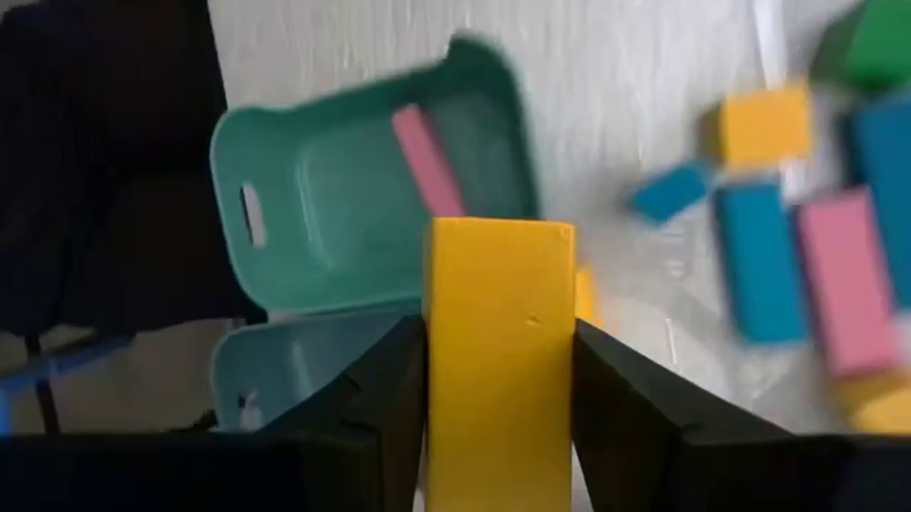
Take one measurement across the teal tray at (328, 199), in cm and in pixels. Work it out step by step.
Physical size ≈ 16.2 cm
Edge pixels: (226, 237), (526, 139)
Size in pixels = √((526 − 226)² + (237 − 139)²) = 316 px
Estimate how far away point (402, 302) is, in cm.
21.3
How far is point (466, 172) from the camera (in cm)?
25.5
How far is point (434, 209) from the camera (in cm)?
23.8
